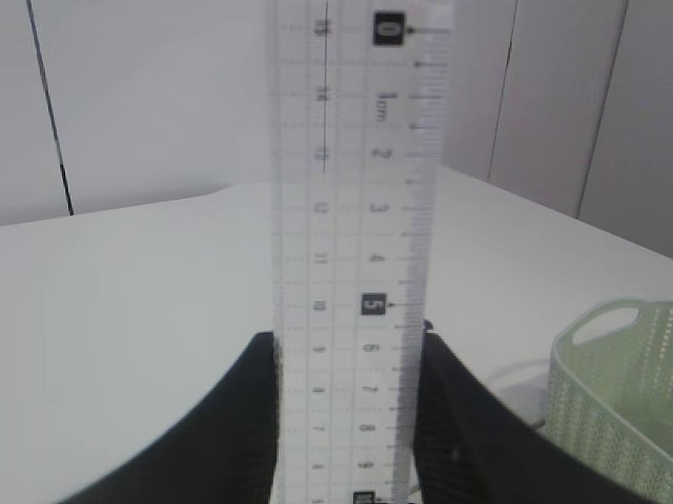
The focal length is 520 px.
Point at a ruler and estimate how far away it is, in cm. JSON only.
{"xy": [359, 68], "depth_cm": 9.1}
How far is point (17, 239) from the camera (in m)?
0.63
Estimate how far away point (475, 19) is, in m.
0.93
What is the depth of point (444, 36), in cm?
9.1
